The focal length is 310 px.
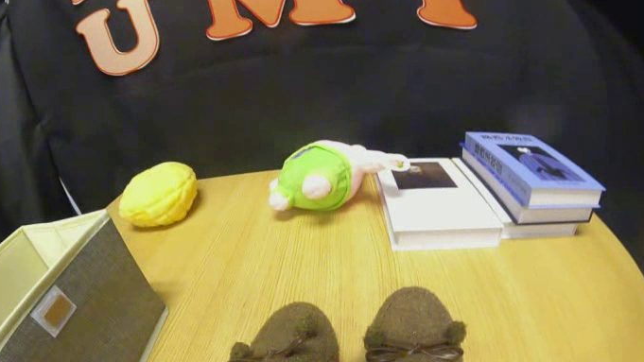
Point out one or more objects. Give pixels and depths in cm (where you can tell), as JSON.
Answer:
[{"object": "round wooden table", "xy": [547, 318]}, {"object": "storage box", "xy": [41, 329], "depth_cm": 13.2}]

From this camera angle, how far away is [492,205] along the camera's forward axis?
0.433m

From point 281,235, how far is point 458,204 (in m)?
0.280

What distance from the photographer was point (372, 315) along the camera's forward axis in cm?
30.0

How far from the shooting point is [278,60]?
2.276 ft

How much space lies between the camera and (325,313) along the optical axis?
310 millimetres

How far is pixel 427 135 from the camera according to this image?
74.3 centimetres

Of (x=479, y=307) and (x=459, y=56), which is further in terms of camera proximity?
(x=459, y=56)

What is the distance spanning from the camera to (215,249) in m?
0.453

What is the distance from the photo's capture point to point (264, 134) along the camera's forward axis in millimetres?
788

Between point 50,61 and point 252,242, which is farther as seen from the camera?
point 50,61

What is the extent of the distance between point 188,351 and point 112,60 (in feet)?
2.945

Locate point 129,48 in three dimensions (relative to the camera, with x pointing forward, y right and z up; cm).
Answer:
(68.4, -49.4, 47.1)

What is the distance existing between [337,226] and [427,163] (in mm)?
264

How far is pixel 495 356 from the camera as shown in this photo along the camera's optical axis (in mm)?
224

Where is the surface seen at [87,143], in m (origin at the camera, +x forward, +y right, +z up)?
(0.818, -0.753, 0.194)

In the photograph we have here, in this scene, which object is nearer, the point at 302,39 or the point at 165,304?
the point at 165,304

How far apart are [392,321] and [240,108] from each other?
69.0 cm
